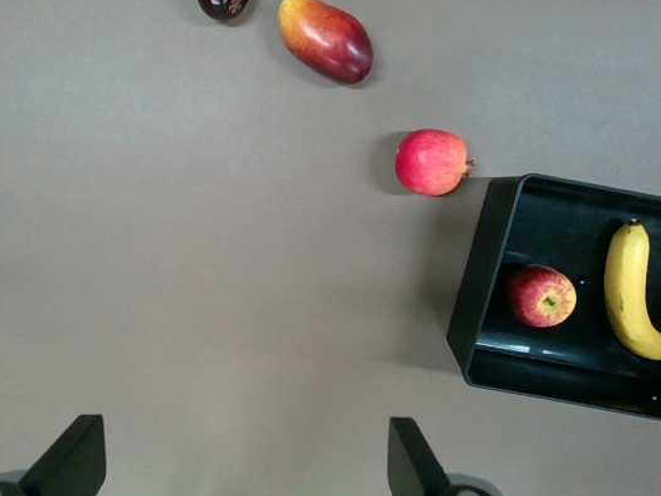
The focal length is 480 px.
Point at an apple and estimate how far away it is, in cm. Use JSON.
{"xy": [542, 295], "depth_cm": 55.4}
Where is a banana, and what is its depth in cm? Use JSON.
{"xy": [631, 292], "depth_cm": 57.4}
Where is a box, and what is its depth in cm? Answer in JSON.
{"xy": [477, 292], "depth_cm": 54.8}
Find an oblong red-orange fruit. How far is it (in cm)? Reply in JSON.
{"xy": [325, 35], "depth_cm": 51.0}
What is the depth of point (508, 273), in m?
0.618
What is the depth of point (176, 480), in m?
0.706
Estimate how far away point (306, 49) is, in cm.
52.1
